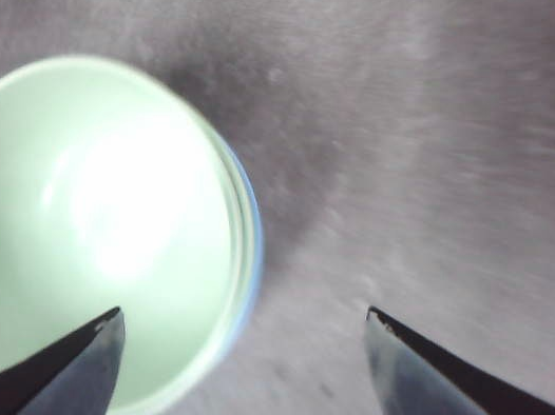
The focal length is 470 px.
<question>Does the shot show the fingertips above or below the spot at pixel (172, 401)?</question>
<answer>The fingertips appear above the spot at pixel (172, 401) in the shot.</answer>
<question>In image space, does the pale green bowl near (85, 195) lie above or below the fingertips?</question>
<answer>In the photo, the pale green bowl near (85, 195) is above the fingertips.</answer>
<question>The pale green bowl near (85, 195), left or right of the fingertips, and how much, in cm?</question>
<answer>8.1 cm to the left to line up with the pale green bowl near (85, 195).</answer>
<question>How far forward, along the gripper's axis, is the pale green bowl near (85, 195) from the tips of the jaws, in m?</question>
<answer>About 0.117 m.</answer>
